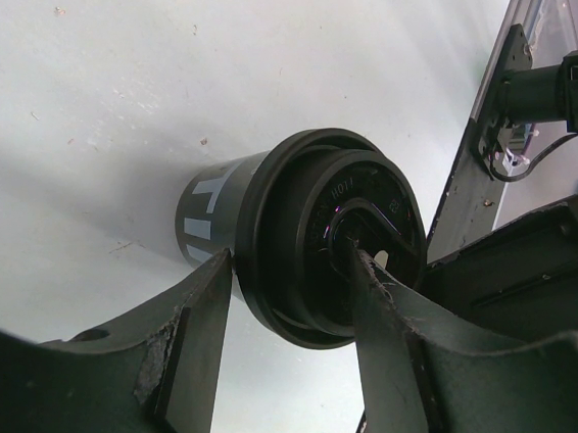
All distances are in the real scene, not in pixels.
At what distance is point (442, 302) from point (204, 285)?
110mm

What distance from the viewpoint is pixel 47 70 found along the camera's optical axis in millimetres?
170

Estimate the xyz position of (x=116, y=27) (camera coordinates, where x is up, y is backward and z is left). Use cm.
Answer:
(9.0, -18.7, 8.1)

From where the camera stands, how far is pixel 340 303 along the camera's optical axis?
0.14 meters

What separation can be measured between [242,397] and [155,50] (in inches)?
8.24

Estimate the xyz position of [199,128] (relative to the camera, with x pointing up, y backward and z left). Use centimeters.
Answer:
(4.9, -22.0, 4.9)

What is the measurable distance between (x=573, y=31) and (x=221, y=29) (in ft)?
2.32

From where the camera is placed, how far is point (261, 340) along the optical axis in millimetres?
261

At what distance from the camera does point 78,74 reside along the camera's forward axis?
0.584 ft

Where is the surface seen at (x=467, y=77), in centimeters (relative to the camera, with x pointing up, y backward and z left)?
(15.0, -42.4, -19.2)

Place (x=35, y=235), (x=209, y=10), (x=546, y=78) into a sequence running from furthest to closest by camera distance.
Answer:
(x=546, y=78), (x=209, y=10), (x=35, y=235)

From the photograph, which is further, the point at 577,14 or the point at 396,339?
the point at 577,14

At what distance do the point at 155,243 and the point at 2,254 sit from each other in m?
0.07

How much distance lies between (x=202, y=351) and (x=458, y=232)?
383 mm

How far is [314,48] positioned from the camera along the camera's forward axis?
0.896ft

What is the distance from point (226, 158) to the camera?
233 millimetres

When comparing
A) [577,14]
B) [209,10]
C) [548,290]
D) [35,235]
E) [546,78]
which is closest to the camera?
[548,290]

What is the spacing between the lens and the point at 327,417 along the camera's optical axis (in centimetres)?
31.0

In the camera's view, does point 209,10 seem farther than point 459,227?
No

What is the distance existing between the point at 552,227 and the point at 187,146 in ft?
0.57

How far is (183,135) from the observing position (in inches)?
8.43

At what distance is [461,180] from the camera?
1.397 ft

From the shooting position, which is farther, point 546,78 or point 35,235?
point 546,78
